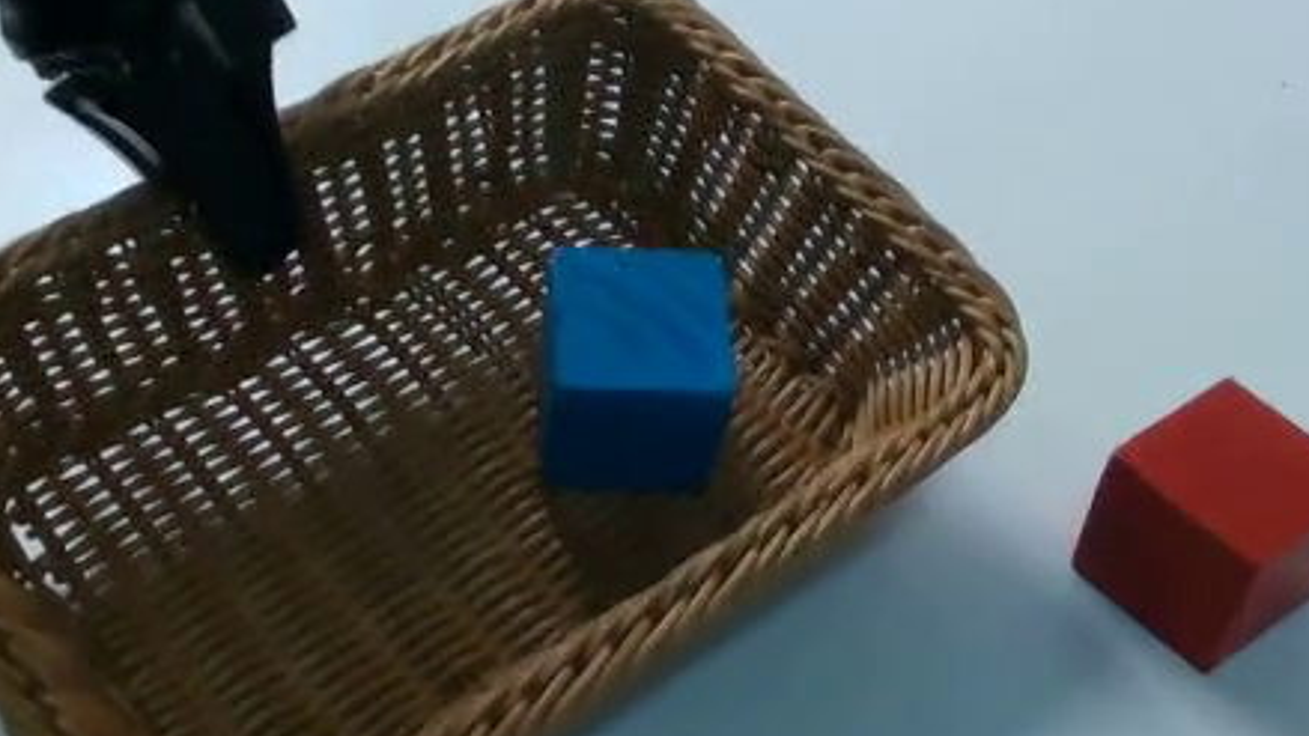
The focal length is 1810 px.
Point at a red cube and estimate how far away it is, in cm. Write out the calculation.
Position in the image: (1218, 519)
Opposite edges: (1136, 621), (1292, 425)
Apparent span = √((1292 - 1136)² + (621 - 425)²) = 251 px
Actual span ≈ 6.8 cm
Depth = focal length · actual span / apparent span = 1810 · 6.8 / 251 = 49.0 cm
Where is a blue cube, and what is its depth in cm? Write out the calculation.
Position in the image: (636, 362)
Opposite edges: (639, 248), (639, 493)
Apparent span = 493 - 248 = 245 px
Actual span ≈ 7.3 cm
Depth = focal length · actual span / apparent span = 1810 · 7.3 / 245 = 53.9 cm
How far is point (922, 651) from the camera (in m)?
0.520
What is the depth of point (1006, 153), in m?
0.667
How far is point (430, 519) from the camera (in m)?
0.549
